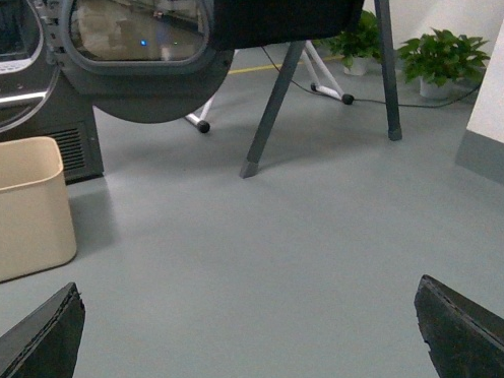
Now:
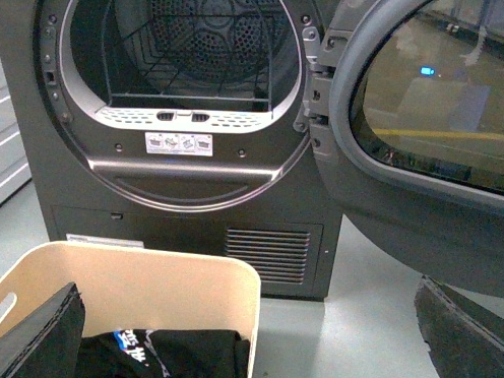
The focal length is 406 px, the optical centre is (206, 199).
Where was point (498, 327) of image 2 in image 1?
on the gripper
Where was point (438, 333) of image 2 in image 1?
on the gripper
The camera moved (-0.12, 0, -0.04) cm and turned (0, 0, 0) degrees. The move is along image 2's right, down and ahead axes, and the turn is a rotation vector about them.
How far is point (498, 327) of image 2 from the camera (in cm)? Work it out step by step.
Same point in image 1: it moves with the camera, so can't triangulate
Depth by eye ≈ 7.8 cm
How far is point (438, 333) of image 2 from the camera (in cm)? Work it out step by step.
Same point in image 1: it moves with the camera, so can't triangulate
Depth by eye ≈ 9.0 cm
